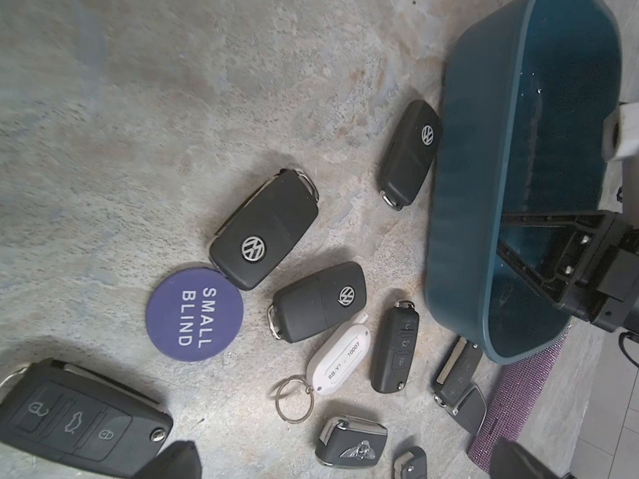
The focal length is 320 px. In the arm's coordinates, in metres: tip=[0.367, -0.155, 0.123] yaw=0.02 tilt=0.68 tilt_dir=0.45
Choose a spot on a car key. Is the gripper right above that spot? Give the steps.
Car key: at (72, 417)
Spot straight below the gripper: (235, 336)
Gap right in the image ≈ -0.070 m
Gap up in the image ≈ -0.013 m
Image right, in the arm's axes = (cos(yaw), sin(yaw)) = (cos(0.02), sin(0.02)) = (1.000, 0.020)
Image up, in the arm's axes = (-sin(yaw), cos(yaw)) = (-0.020, 1.000)
Move = gap right × image right + gap up × image up = -0.070 × (1.000, 0.020) + (-0.013) × (-0.020, 1.000) = (-0.070, -0.014) m
Target = tip + move = (0.367, -0.155) + (-0.070, -0.014) = (0.297, -0.169) m
Distance to move = √((-0.070)² + (-0.014)²) = 0.071 m
Lined up (within 0.02 m)? 0.071 ≥ 0.02, so no
